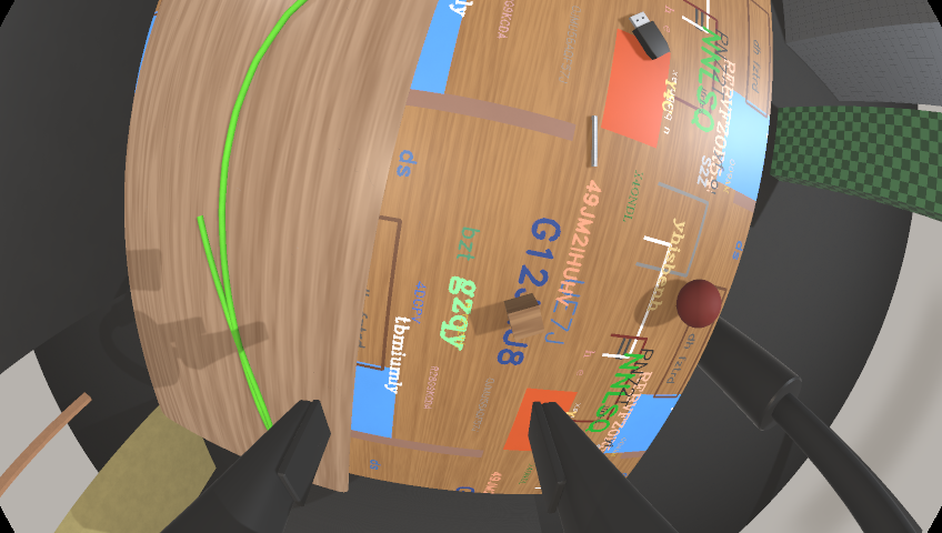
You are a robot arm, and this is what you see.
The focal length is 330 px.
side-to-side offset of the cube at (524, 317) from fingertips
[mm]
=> Something like 53 millimeters to the right.
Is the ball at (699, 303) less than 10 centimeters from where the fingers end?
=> No
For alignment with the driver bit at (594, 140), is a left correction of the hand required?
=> No
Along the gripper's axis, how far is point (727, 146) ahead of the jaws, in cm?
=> 13.5 centimeters along the approach axis.
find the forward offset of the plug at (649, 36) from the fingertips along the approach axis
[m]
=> Estimated 0.128 meters.
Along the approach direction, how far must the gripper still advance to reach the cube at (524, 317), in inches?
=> 4.5 inches from the fingertips.
